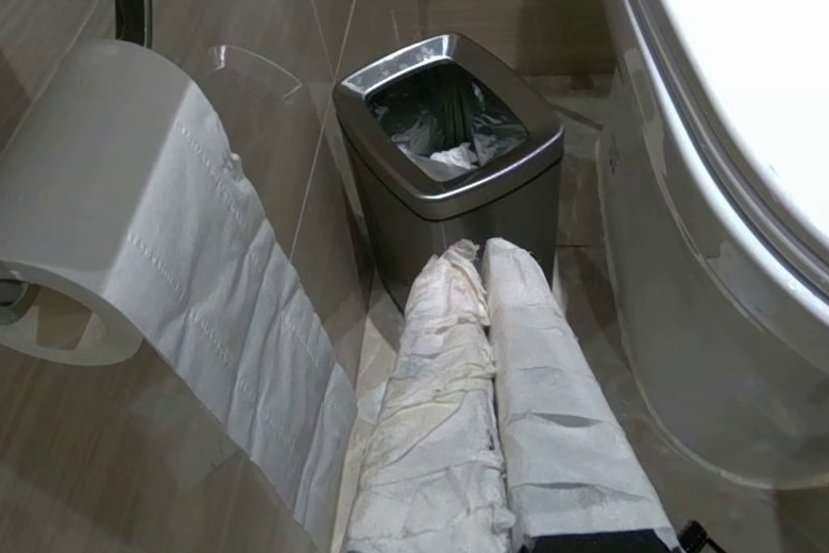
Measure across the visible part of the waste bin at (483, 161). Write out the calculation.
Actual size ≈ 22.7 cm
Edges: (360, 194), (562, 140)
Size in pixels = sqrt((562 - 360)^2 + (194 - 140)^2) = 209 px
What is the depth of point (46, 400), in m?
0.319
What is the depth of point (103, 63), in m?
0.241
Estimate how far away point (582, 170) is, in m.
1.056
